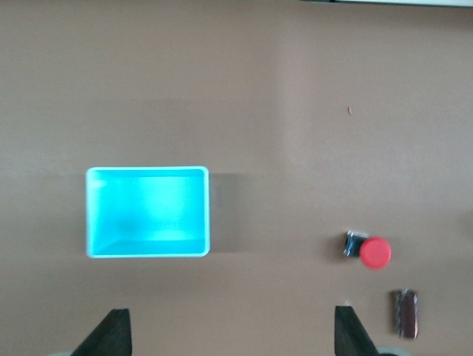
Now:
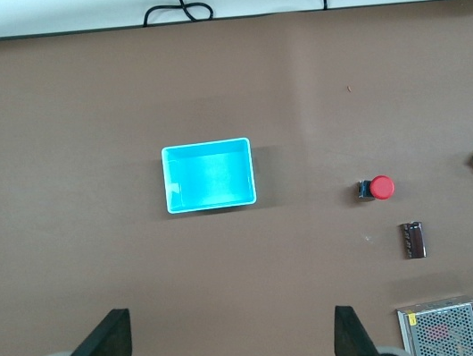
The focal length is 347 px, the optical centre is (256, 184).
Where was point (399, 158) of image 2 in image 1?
[400, 208]
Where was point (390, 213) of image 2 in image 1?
[380, 275]
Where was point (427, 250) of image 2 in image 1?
[419, 326]
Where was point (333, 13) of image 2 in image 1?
[341, 8]
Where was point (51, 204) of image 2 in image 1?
out of view
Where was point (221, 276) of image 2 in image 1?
[158, 333]
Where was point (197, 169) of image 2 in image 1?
[141, 193]
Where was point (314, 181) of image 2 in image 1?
[290, 224]
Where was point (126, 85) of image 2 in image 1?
[58, 70]
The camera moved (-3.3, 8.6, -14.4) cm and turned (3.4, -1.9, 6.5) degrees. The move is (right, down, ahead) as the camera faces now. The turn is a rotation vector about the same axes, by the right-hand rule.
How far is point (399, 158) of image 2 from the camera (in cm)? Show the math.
Same point in image 1: (400, 208)
Lens distortion: small
Without the rotation = (400, 208) rotated by (-3.4, 1.9, -6.5) degrees = (417, 212)
Disparity in y = 212 - 158 = 54 px
Pixels from centre = 212 - 184 = 28 px
Depth = (focal length * move down - pixels from centre * move ahead) / disparity = (347 * 8.6 - 28 * (-14.4)) / 54 = (2984.2 - (-403.2)) / 54 = 3387.4 / 54 = 62.7 cm
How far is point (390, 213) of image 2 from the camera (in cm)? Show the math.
Same point in image 1: (380, 275)
Lens distortion: small
Without the rotation = (380, 275) rotated by (-3.4, 1.9, -6.5) degrees = (406, 283)
Disparity in y = 283 - 213 = 70 px
Pixels from centre = 283 - 184 = 99 px
Depth = (focal length * move down - pixels from centre * move ahead) / disparity = (347 * 8.6 - 99 * (-14.4)) / 70 = (2984.2 - (-1425.6)) / 70 = 4409.8 / 70 = 63.0 cm
